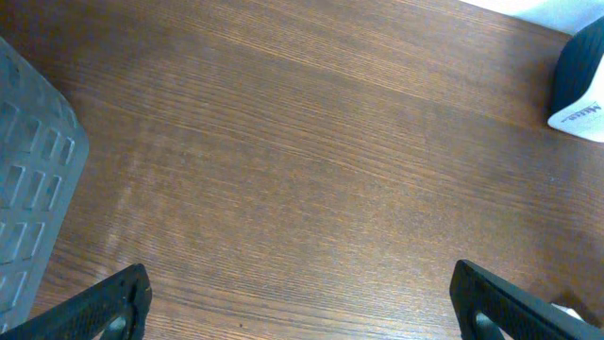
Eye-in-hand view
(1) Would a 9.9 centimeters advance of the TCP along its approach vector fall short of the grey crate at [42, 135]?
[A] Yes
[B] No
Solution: [A] Yes
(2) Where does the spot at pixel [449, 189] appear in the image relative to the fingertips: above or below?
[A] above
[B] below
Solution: [A] above
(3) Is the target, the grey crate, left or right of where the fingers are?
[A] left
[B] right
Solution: [A] left
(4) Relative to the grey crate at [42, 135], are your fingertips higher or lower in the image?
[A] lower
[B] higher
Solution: [A] lower
